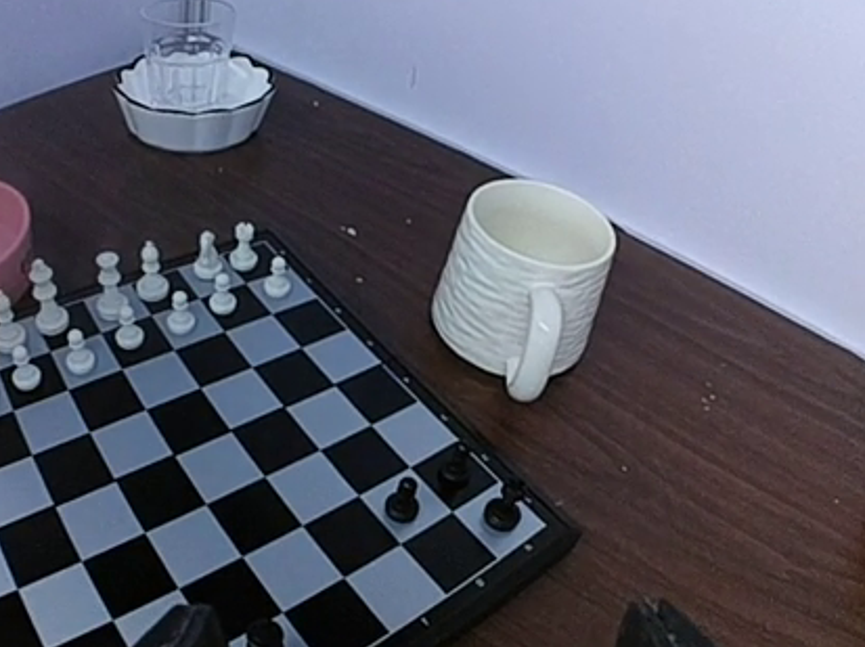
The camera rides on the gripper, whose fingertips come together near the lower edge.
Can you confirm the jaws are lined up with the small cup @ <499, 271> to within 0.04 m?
No.

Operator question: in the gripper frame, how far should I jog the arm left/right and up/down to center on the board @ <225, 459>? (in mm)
Left 90 mm / down 127 mm.

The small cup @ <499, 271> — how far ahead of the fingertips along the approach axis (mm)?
288 mm.

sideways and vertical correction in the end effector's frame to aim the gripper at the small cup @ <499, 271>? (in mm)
Right 46 mm / down 71 mm.

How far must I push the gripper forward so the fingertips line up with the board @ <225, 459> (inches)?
7.7 in.

